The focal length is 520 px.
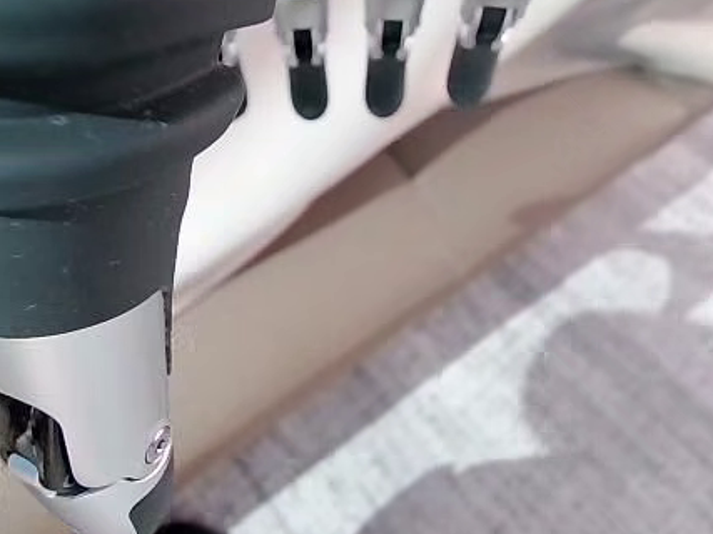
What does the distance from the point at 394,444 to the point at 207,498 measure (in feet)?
0.560

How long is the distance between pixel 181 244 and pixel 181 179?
21.1cm

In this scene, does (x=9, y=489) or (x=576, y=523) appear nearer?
(x=9, y=489)

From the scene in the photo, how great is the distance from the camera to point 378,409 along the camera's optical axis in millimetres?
504

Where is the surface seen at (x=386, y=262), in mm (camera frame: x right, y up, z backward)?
(18, 3, -334)

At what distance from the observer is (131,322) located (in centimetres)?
5.9

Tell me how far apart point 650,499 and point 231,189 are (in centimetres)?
46.1

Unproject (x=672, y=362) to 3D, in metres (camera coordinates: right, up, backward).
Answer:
(0.305, -0.092, -0.554)

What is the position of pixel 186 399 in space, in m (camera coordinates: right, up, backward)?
(-0.094, -0.073, -0.287)

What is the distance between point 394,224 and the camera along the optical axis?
339 millimetres

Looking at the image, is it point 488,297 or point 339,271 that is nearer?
point 339,271

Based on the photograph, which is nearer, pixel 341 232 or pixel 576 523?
pixel 341 232

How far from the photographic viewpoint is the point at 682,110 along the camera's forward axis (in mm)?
430

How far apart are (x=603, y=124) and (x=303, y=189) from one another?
249mm

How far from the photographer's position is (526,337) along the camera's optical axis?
0.544m

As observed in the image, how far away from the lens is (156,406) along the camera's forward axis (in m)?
0.071

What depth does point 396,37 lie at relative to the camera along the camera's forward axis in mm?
155

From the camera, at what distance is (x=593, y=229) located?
1.967 feet

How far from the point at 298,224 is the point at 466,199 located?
11.7 centimetres

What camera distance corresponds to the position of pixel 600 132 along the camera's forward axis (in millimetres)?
402

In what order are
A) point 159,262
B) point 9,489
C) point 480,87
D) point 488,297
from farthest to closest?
point 488,297
point 9,489
point 480,87
point 159,262

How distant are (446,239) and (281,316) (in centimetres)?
12.0

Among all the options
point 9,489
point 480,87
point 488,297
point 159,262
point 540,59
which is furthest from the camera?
point 488,297
